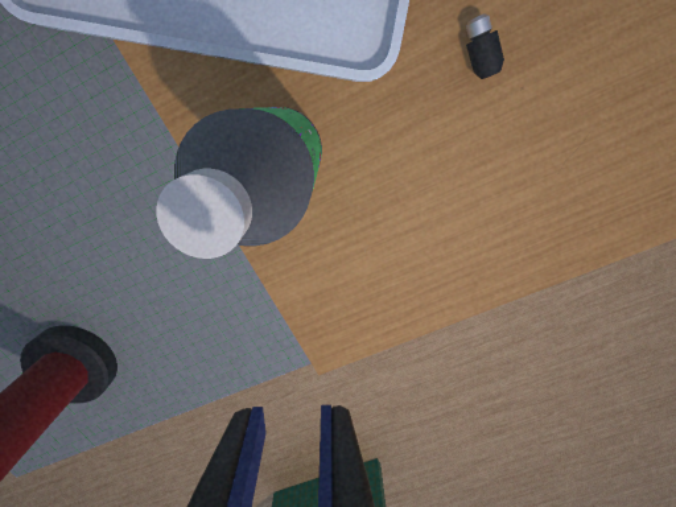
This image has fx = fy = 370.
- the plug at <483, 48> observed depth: 27 centimeters.
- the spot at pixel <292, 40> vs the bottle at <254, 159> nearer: The bottle at <254, 159>.
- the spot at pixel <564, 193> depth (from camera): 34 centimeters.
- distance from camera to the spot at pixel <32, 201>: 34 centimeters.
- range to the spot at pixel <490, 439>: 171 centimeters.
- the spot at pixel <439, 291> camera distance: 37 centimeters.
